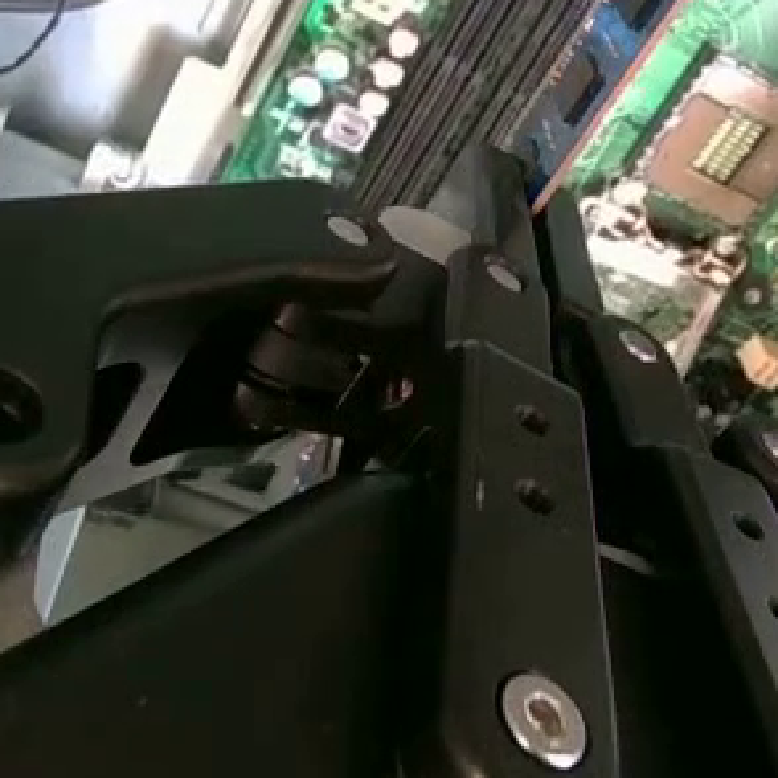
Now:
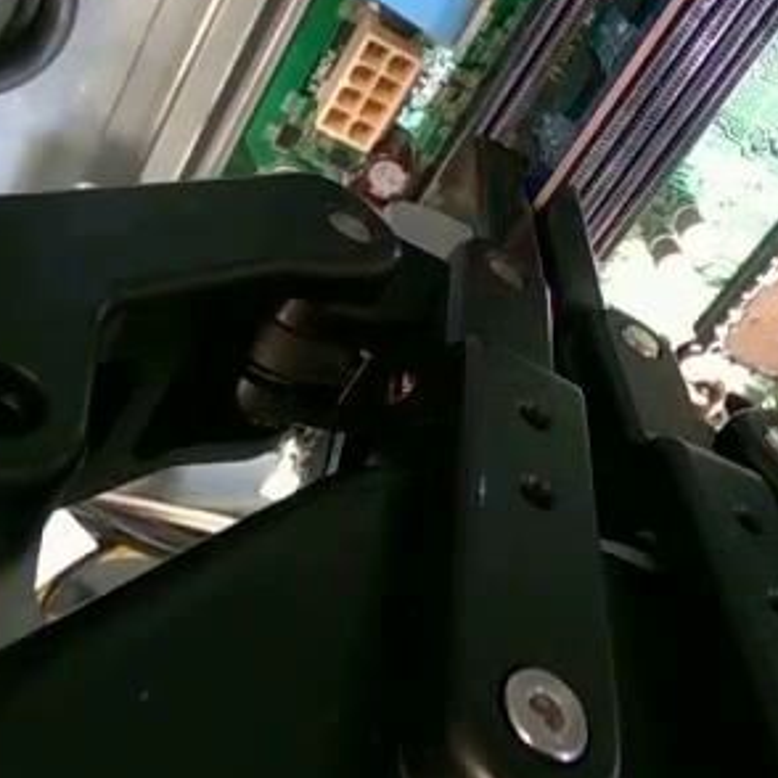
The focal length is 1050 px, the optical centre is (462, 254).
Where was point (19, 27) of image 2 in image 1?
out of view
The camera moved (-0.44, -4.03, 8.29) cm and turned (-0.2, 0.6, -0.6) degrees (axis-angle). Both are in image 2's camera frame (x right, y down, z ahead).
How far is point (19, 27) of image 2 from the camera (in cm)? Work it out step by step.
Match in image 1: out of view, so can't triangulate
Depth by eye ≈ 17.8 cm
